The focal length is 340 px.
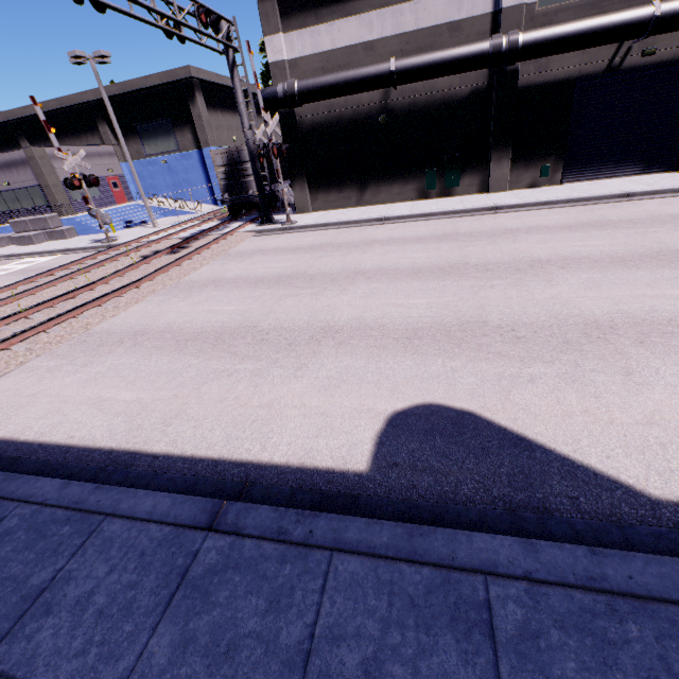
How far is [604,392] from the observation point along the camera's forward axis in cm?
461

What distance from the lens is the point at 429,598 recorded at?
259cm

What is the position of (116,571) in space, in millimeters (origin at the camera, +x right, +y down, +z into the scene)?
(-2038, 2115, 3098)

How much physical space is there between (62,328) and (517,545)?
11301mm

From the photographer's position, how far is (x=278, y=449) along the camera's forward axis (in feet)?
14.8

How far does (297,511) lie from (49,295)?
1426 centimetres

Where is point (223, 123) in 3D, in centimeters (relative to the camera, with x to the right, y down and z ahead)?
(-1131, -2103, 3306)

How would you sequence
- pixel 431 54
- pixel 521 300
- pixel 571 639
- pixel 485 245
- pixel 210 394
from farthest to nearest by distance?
pixel 431 54 > pixel 485 245 > pixel 521 300 > pixel 210 394 > pixel 571 639

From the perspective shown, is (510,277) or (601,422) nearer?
(601,422)

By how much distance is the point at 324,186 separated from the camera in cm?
2009

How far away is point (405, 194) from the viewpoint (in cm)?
1936

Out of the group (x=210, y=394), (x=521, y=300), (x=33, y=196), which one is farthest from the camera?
(x=33, y=196)

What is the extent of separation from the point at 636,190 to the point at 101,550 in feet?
64.9

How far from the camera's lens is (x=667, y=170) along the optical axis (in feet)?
54.3

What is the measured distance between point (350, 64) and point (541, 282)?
52.1 feet

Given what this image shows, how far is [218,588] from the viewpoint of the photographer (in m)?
2.86

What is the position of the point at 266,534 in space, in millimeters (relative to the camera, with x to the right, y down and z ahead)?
(-682, 1828, 3188)

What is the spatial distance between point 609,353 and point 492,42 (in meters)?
15.8

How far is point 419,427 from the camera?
451 centimetres

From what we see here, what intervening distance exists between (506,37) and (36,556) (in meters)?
21.0

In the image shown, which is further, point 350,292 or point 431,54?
point 431,54

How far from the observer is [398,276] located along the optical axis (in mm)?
9680

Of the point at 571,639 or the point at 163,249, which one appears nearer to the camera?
the point at 571,639
